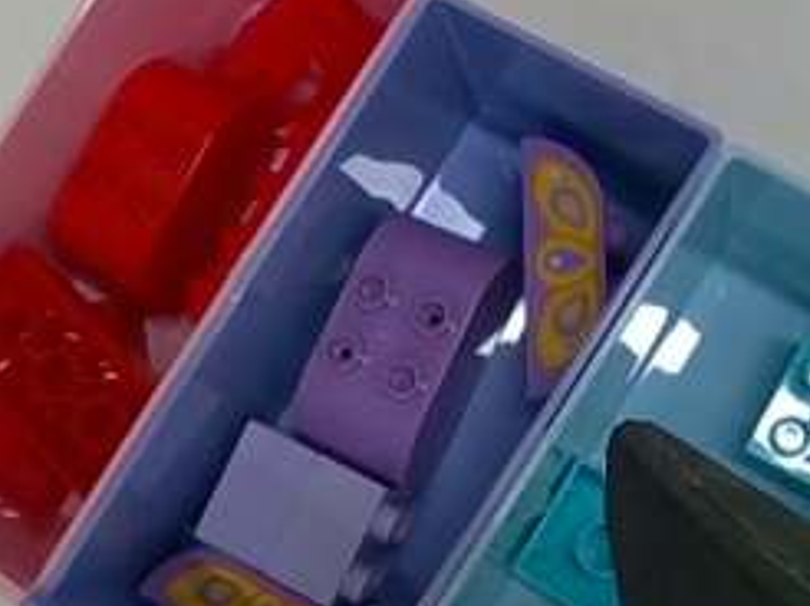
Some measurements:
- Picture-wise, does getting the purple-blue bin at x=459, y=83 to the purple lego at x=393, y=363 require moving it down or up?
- Down.
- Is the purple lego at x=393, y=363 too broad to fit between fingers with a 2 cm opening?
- Yes.
